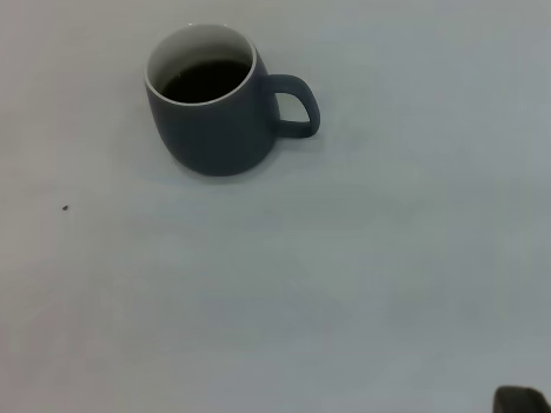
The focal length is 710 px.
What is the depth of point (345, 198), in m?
0.577
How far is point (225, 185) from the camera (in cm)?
58.3
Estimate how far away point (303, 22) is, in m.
0.674
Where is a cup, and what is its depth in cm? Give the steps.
Position in the image: (220, 134)
Opposite edges: (158, 129), (266, 71)
Size in the image = √((266 − 158)² + (129 − 71)²) = 123 px
Physical size ≈ 9.3 cm
Depth = focal length × physical size ÷ size in the image = 710 × 9.3 ÷ 123 = 53.7 cm
